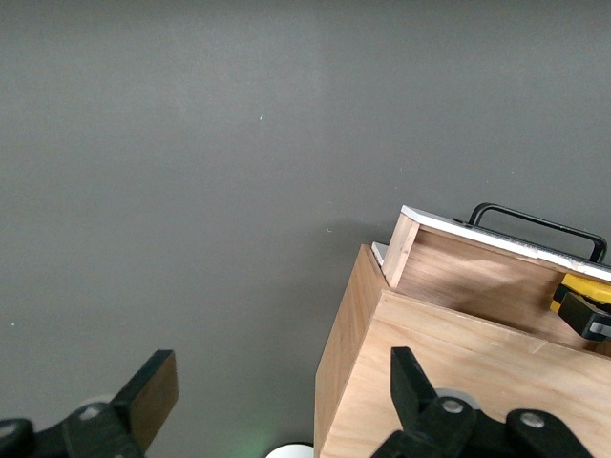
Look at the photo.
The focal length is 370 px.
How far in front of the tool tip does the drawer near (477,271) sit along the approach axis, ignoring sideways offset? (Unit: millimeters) 299 mm
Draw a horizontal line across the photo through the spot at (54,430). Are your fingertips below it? no
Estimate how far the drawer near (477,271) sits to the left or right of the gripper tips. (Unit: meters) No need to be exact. 0.22 m right
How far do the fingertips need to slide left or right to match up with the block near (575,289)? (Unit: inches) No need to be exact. 12 in right
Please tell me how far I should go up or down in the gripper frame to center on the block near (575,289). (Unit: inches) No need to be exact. 1 in down
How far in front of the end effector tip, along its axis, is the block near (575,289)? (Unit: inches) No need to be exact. 10 in
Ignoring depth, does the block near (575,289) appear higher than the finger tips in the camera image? yes
